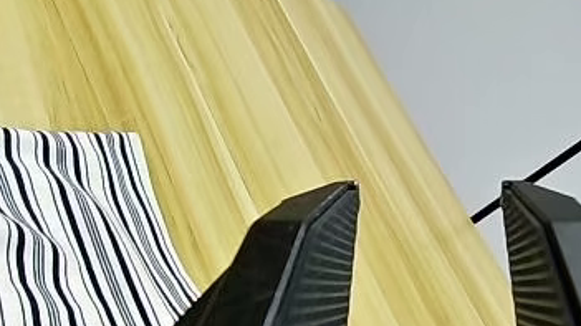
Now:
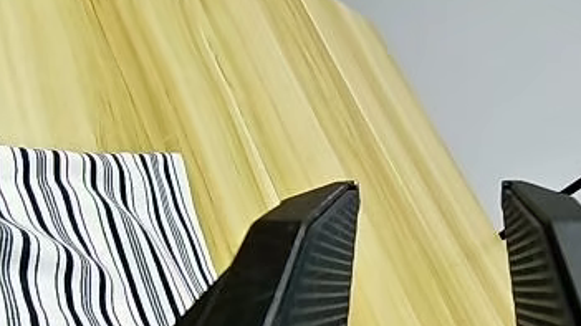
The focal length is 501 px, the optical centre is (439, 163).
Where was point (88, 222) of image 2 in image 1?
[41, 199]
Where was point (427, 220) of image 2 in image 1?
[397, 204]
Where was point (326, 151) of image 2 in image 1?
[293, 135]
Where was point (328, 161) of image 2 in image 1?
[295, 145]
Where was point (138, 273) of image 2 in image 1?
[93, 250]
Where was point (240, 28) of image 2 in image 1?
[203, 11]
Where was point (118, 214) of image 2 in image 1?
[72, 191]
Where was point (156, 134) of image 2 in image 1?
[112, 114]
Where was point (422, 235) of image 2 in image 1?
[391, 218]
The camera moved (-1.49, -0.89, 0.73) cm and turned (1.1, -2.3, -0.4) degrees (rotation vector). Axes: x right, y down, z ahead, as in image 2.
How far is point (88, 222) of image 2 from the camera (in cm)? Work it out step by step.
In image 1: (41, 199)
Lens distortion: small
With the camera's turn undone = (41, 199) rotated by (-1.1, 2.3, 0.4) degrees = (72, 205)
Parallax in y = 205 - 222 = -17 px
Pixels from centre = 205 - 163 = 42 px
Depth = (focal length × move down - pixels from centre × move ahead) / parallax = (501 × (-0.89) - 42 × 0.73) / (-17) = (-445.89 - 30.66) / (-17) = -476.55 / (-17) = 28.0 cm
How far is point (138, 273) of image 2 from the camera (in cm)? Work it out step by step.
In image 1: (93, 250)
Lens distortion: small
With the camera's turn undone = (93, 250) rotated by (-1.1, 2.3, 0.4) degrees = (120, 255)
Parallax in x = 120 - 138 = -18 px
Pixels from centre = 120 - 439 = -319 px
Depth = (focal length × move right - pixels from centre × move ahead) / parallax = (501 × (-1.49) - (-319) × 0.73) / (-18) = (-746.49 - (-232.87)) / (-18) = -513.62 / (-18) = 28.5 cm
